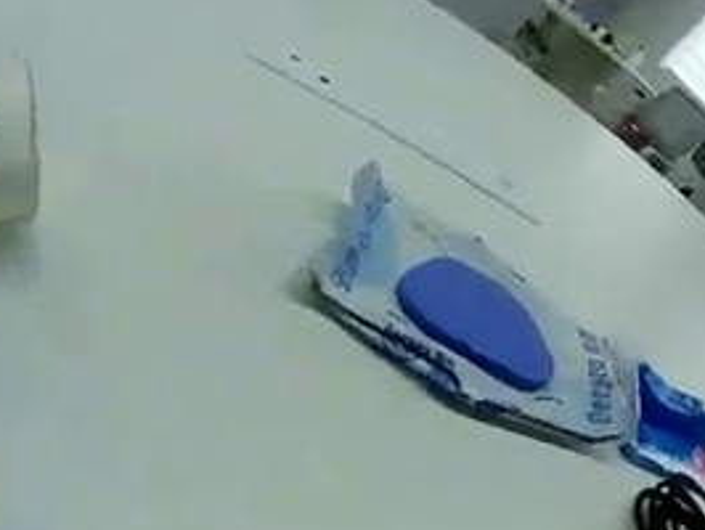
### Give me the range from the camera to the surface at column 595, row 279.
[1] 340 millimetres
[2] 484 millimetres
[2]

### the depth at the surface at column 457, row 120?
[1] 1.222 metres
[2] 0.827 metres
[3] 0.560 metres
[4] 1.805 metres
[3]

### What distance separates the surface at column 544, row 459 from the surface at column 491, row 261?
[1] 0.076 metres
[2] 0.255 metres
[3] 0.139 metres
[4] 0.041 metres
[3]

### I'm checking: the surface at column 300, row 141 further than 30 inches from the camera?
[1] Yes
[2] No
[2]

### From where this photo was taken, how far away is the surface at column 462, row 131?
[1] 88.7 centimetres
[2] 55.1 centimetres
[2]

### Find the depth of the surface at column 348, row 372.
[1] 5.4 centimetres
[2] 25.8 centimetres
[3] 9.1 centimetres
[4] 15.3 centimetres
[2]

